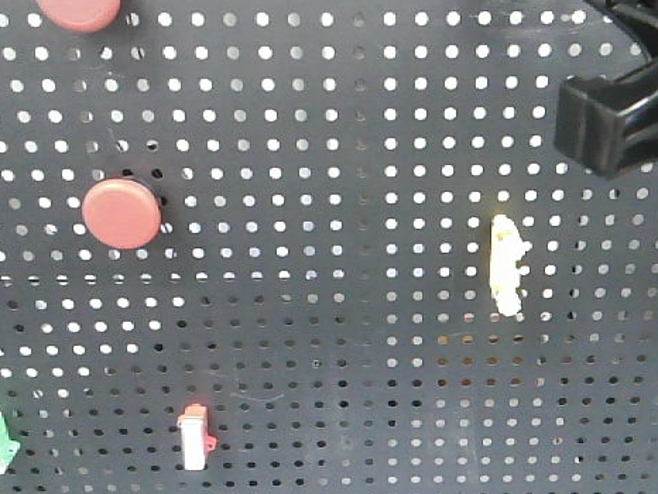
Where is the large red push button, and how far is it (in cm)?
(122, 213), 36.4 cm
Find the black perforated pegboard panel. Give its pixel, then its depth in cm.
(273, 274), 40.8 cm
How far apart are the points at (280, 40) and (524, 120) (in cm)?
13.4
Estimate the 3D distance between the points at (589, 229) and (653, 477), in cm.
19.6
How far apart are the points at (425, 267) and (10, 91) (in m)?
0.24
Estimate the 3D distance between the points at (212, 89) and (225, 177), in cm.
4.7
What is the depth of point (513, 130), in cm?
37.4
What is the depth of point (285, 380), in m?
0.44
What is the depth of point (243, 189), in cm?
38.2
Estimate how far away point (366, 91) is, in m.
0.36
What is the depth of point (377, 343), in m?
0.43
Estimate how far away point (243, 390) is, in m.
0.44
